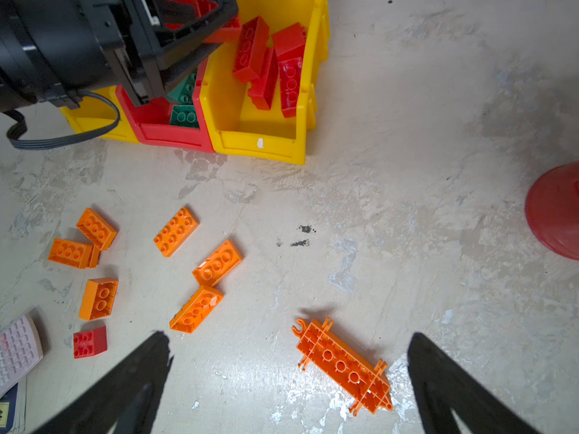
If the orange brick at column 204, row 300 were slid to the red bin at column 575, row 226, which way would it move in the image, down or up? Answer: up
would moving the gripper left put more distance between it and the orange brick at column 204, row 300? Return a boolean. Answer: false
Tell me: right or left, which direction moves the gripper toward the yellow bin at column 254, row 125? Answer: left
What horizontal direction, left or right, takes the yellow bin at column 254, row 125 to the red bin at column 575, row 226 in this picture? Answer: right
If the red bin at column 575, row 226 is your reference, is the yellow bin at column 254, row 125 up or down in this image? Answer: up
